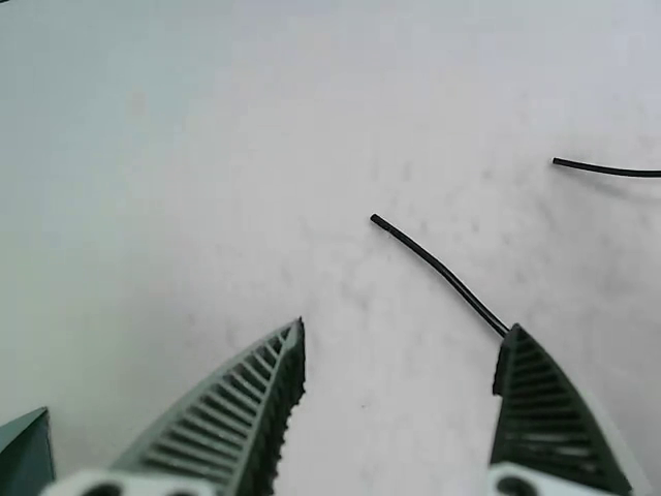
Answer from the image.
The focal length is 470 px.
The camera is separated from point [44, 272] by 13.0 inches.
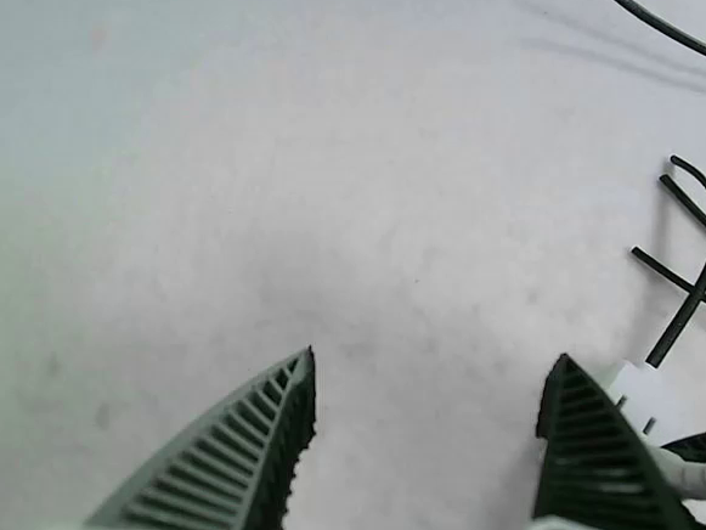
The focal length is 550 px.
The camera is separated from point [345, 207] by 10.2 inches.
